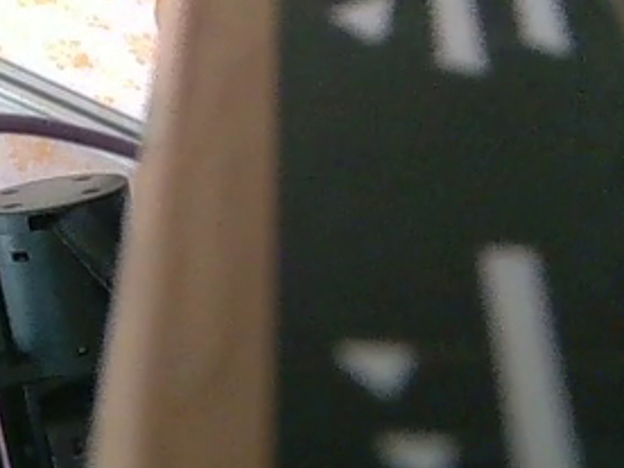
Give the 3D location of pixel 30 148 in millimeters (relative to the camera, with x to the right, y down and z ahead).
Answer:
(-296, -90, 907)

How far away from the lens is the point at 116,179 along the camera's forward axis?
31.1 cm

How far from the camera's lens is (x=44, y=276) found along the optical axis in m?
0.290

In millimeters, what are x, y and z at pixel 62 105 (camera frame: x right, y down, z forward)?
(-266, -137, 920)

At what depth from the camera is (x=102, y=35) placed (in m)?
0.825

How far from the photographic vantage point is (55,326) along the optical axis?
0.967 ft

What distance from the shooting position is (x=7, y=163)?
88.9 cm

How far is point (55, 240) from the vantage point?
0.942 feet

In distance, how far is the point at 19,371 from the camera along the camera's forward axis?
11.62 inches

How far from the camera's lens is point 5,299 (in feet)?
0.959

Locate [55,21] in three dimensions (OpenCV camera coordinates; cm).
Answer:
(-24.5, -20.2, 81.9)

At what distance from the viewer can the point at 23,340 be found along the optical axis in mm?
295
